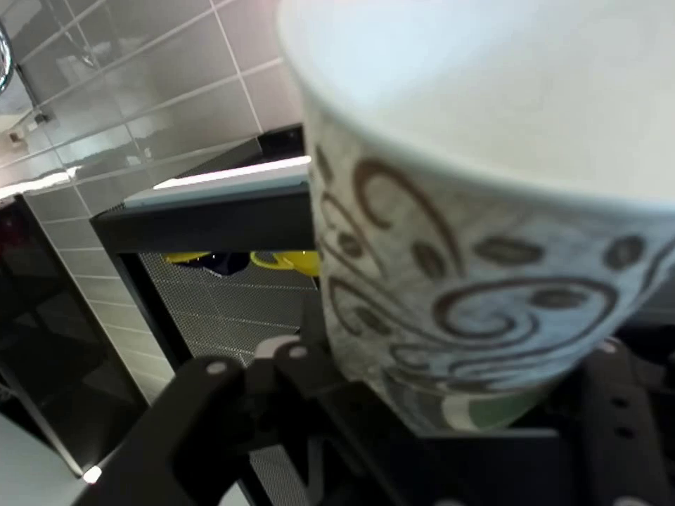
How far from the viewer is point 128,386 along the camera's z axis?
1.944m

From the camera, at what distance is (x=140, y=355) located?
175.7cm

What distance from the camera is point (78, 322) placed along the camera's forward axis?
1855 mm

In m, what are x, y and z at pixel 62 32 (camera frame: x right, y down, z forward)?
(-0.598, -0.479, 1.110)

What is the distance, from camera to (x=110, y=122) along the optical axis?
46.33 inches

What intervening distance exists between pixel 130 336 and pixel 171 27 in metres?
1.139

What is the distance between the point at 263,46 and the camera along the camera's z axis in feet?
2.716

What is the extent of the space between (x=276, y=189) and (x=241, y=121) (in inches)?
22.23

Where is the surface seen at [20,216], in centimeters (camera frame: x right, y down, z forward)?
(-109.3, -12.5, 175.5)

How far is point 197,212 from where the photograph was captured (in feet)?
1.585

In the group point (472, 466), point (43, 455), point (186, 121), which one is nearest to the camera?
point (472, 466)

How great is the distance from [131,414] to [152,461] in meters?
2.080

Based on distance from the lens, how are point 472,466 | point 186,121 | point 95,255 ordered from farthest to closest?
point 95,255 > point 186,121 > point 472,466

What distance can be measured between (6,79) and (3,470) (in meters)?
1.560

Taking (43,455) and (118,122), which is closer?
(118,122)

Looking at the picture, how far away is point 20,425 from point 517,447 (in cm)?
269.1

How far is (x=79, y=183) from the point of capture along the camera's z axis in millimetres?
1406

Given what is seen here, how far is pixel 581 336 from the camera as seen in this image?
0.295 ft

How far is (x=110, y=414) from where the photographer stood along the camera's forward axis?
1888 millimetres

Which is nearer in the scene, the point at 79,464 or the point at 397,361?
the point at 397,361

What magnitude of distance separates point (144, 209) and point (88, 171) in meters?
0.942

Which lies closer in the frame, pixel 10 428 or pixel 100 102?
pixel 100 102

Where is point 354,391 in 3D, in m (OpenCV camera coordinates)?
(0.003, 0.026, 0.098)
